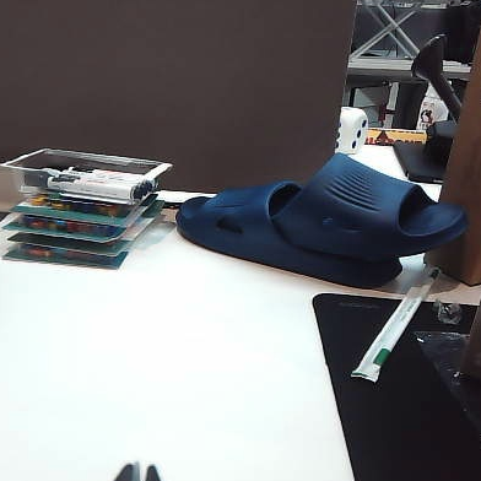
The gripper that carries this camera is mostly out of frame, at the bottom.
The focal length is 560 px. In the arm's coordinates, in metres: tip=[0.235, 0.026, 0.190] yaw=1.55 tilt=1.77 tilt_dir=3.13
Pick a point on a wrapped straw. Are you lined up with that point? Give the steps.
Wrapped straw: pixel (394, 331)
Spot straight below the gripper: below the picture
Error right in the picture ≈ 0.177 m
Error up in the picture ≈ 0.351 m
Picture right, in the arm's axes = (cos(yaw), sin(yaw)) = (cos(1.55), sin(1.55)) = (0.021, 1.000)
Picture up, in the arm's axes = (-sin(yaw), cos(yaw)) = (-1.000, 0.021)
Move = error right × picture right + error up × picture up = 0.177 × (0.021, 1.000) + 0.351 × (-1.000, 0.021) = (-0.347, 0.184) m
Goal = tip + move = (0.235, 0.026) + (-0.347, 0.184) = (-0.112, 0.210) m
Distance to move = √((-0.347)² + 0.184²) = 0.393 m
Lined up (within 0.02 m)? 0.393 ≥ 0.02, so no
